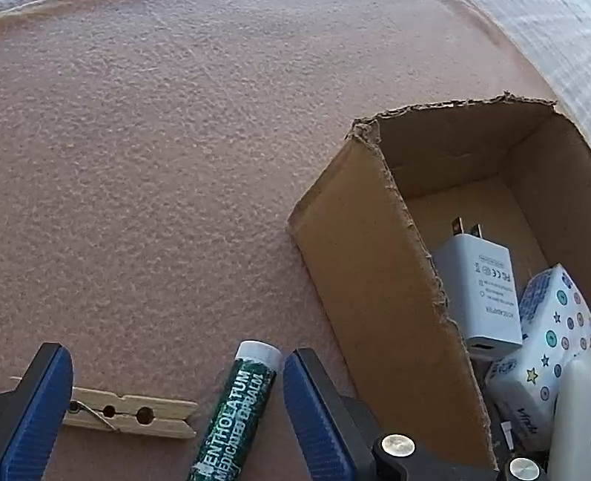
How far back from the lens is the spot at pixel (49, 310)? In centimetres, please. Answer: 13.5
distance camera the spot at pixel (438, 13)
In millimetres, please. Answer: 353
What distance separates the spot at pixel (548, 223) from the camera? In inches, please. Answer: 9.5
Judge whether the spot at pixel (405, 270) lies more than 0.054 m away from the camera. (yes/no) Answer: yes
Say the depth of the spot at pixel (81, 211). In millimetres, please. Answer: 155
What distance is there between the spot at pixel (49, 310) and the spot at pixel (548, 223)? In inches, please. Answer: 10.2
